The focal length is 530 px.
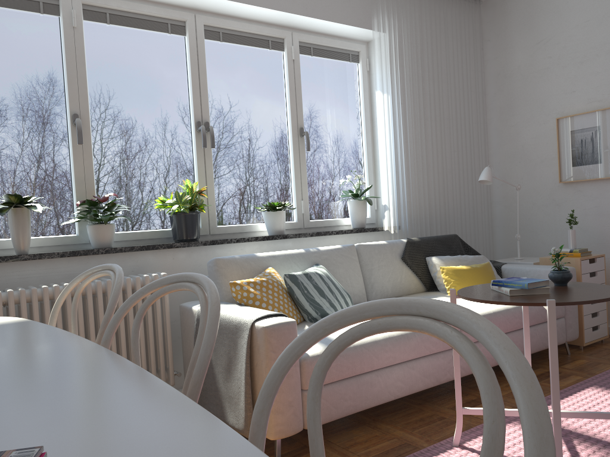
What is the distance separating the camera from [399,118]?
410cm

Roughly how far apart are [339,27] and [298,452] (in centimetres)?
301

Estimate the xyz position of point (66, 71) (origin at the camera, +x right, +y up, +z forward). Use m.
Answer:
(-1.36, 0.95, 3.01)

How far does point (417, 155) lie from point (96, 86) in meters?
2.39

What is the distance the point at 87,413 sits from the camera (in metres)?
0.71

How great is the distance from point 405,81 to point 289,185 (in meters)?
1.25

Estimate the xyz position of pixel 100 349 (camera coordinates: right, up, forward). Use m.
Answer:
(-0.43, -0.23, 1.10)

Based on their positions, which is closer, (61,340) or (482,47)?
(61,340)

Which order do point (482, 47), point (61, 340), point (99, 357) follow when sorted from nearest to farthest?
point (99, 357)
point (61, 340)
point (482, 47)

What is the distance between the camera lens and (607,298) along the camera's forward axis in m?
1.89

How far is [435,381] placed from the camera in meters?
2.74

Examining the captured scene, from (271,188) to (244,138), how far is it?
1.32ft

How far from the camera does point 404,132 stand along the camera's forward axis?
4133mm

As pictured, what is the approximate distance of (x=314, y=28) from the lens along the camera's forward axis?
12.9 ft

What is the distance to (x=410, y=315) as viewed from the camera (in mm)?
591

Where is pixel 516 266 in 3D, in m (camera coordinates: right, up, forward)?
(1.51, -0.21, 3.77)

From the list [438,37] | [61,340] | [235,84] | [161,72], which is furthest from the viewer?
[438,37]

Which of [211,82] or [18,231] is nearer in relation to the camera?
[18,231]

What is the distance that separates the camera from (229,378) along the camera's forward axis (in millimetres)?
2410

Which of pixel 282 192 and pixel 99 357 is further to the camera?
pixel 282 192

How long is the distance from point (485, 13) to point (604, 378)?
3333mm

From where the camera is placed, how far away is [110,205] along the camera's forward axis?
10.0 feet

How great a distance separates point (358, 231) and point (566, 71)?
2.14 metres
